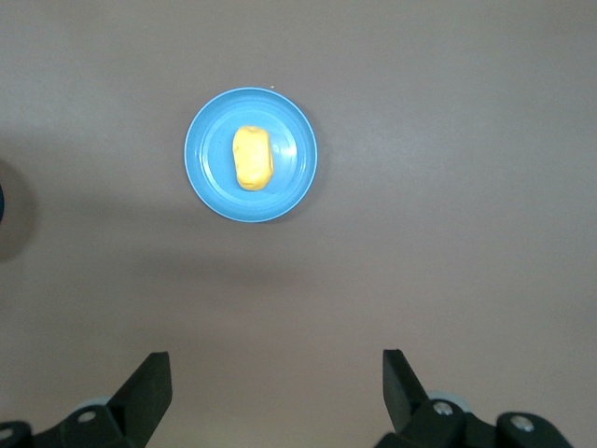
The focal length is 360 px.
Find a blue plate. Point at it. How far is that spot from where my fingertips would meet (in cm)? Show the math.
Where the fingertips would meet: at (276, 357), depth ≈ 16.4 cm
Blue plate: at (247, 106), depth ≈ 53.8 cm
Forward = object depth - fingertip depth = 53.8 - 16.4 = 37.4 cm
Right of the fingertips ≈ -6.8 cm
Down from the fingertips ≈ -23.7 cm
Straight-line distance = sqrt(forward^2 + right^2 + down^2) = sqrt(37.4^2 + (-6.8)^2 + (-23.7)^2) = 44.8 cm
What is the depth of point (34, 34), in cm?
54.0
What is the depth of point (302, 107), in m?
0.545
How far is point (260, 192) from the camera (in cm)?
55.6
